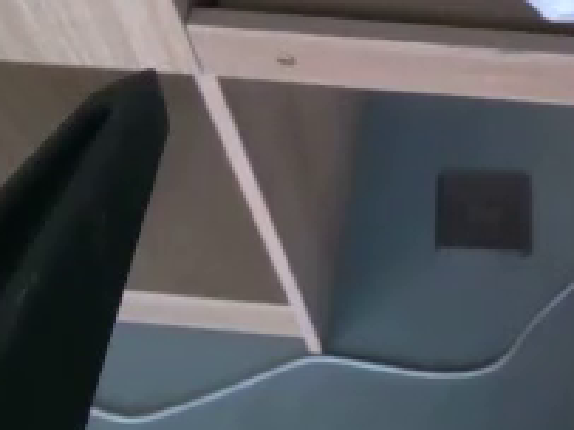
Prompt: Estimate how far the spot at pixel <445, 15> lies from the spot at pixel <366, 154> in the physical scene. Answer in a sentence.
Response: I'd say 66.7 centimeters.

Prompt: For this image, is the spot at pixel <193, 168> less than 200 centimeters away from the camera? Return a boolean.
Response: true

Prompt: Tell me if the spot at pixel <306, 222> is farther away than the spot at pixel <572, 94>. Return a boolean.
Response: true

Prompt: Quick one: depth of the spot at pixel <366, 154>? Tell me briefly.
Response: Approximately 120.8 centimeters.

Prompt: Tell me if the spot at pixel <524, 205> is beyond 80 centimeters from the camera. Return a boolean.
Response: true

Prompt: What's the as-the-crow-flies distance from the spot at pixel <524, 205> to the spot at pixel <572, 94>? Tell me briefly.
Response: Around 60.7 centimeters.

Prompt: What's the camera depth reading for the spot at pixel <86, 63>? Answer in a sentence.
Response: It's roughly 61.4 centimeters from the lens.

